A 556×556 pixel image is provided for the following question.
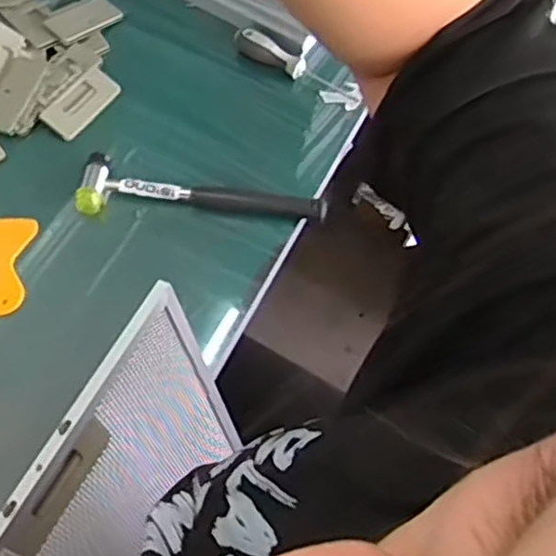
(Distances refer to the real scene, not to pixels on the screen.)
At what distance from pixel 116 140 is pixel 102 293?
438mm

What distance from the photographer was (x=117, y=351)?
445 mm

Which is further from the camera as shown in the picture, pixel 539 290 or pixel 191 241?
pixel 191 241

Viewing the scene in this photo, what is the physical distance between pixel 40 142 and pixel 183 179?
1.235 ft

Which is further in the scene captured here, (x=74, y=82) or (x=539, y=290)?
(x=74, y=82)

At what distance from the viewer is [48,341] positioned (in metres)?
0.709

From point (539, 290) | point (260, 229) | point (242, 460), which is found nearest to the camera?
point (539, 290)

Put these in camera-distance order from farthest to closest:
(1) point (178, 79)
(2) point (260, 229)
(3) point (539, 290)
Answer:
(1) point (178, 79), (2) point (260, 229), (3) point (539, 290)

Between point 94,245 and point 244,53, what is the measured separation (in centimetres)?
27.9

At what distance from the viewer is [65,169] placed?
28.61 inches

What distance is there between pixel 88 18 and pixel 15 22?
0.276ft

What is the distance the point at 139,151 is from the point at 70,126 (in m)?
0.359

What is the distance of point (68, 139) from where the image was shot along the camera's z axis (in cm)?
72.0

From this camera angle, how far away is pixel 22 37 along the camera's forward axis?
74.5 centimetres

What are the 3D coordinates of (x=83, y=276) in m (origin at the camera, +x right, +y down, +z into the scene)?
(-0.200, -0.002, 0.707)

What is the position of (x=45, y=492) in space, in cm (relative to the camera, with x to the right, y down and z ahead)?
(-14.0, 12.8, 42.3)

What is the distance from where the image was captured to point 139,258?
703mm

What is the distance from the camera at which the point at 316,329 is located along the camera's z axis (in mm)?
1303

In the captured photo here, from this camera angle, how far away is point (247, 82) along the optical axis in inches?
33.44

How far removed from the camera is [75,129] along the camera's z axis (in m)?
0.720

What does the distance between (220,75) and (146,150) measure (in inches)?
9.50

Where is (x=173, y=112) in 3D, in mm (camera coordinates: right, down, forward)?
(-153, -241, 985)

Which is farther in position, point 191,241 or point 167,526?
point 191,241
